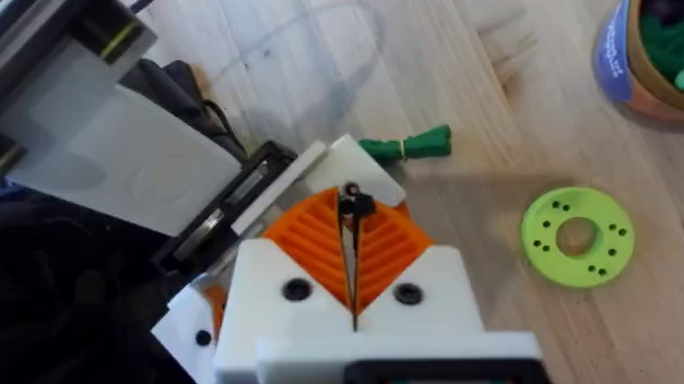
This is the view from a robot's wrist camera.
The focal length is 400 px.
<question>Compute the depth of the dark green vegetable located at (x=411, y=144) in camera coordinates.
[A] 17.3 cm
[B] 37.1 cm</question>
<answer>[B]</answer>
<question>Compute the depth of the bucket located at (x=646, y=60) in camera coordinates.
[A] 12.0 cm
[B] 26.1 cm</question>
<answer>[B]</answer>
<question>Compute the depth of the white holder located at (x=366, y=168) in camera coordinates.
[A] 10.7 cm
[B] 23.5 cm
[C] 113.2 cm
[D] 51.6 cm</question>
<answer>[B]</answer>
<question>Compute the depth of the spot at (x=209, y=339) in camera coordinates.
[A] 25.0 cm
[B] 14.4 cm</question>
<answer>[A]</answer>
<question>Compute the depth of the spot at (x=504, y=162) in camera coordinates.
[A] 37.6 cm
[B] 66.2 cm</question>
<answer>[A]</answer>
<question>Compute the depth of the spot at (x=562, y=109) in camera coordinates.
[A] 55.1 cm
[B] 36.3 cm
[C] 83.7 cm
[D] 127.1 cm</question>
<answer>[B]</answer>
